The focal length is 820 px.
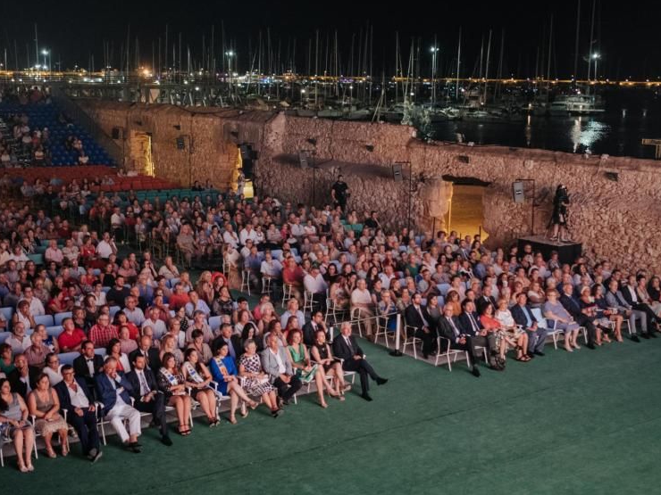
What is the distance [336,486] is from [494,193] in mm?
10511

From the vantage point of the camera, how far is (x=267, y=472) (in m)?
7.14

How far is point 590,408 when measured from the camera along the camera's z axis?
8881 mm

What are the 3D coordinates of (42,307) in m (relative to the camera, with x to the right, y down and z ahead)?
(-3.54, 0.74, 10.00)

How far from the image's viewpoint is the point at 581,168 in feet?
48.7

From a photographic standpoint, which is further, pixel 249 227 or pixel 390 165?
pixel 390 165

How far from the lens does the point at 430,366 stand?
33.6 feet

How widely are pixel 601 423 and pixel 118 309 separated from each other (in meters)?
5.69

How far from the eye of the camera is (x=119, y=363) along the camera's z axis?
7.79m

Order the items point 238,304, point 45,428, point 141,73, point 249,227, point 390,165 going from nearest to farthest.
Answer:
point 45,428 < point 238,304 < point 249,227 < point 390,165 < point 141,73

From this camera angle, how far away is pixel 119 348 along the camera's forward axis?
319 inches

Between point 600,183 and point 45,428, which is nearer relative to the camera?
point 45,428

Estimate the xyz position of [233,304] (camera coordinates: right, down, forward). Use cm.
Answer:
(-126, 74, 1062)

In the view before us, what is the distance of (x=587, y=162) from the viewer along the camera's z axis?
1477 centimetres

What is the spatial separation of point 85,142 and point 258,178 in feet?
34.2

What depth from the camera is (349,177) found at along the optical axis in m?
19.3

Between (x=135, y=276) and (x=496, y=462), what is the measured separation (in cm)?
633

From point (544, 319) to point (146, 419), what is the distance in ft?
17.9

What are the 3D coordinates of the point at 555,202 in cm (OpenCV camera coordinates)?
(405, -81, 1500)

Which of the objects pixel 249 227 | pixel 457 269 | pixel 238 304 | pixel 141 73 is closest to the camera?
pixel 238 304

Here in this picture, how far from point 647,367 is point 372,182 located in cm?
942

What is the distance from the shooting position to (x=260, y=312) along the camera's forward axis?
32.4ft

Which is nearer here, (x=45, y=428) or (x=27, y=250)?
(x=45, y=428)
